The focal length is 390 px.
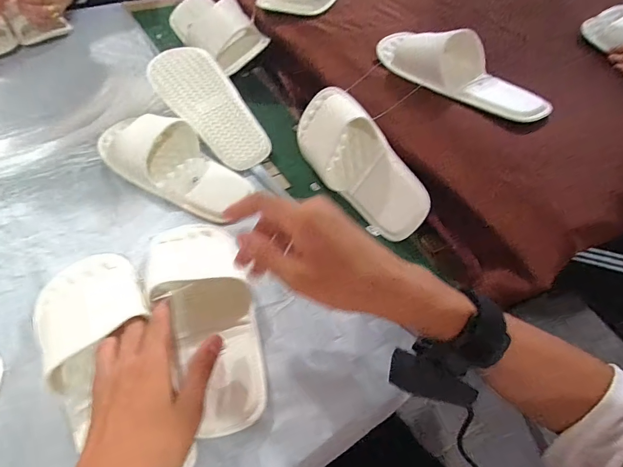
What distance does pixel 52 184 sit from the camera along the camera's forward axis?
1.612ft

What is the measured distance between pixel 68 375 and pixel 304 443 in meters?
0.213

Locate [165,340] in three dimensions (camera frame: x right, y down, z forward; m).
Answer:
(-0.116, 0.084, 0.308)

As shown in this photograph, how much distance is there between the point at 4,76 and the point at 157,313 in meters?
0.591

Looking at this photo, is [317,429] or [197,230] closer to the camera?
[317,429]

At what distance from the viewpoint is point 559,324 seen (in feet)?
2.690

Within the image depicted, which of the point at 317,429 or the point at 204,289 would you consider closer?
the point at 317,429

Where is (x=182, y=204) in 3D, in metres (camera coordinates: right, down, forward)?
(-0.160, -0.037, 0.481)

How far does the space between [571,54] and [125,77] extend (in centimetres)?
74.6

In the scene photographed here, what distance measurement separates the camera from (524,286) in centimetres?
37.0

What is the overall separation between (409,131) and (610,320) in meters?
0.534

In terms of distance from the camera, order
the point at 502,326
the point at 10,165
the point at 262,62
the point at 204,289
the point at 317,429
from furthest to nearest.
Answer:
1. the point at 262,62
2. the point at 10,165
3. the point at 204,289
4. the point at 317,429
5. the point at 502,326

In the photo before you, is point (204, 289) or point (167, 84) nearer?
point (204, 289)

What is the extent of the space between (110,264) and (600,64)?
29.68 inches

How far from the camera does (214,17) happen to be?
2.204ft

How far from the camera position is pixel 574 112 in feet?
2.438

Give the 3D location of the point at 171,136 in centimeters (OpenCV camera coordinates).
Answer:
(-19.4, -13.5, 53.9)

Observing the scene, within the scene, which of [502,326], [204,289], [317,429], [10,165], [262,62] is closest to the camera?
[502,326]

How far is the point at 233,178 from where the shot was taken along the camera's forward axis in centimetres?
51.0

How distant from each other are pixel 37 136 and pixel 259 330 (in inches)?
17.09

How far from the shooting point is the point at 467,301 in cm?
29.6

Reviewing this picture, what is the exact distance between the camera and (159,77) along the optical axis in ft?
1.821

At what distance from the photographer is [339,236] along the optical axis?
285mm
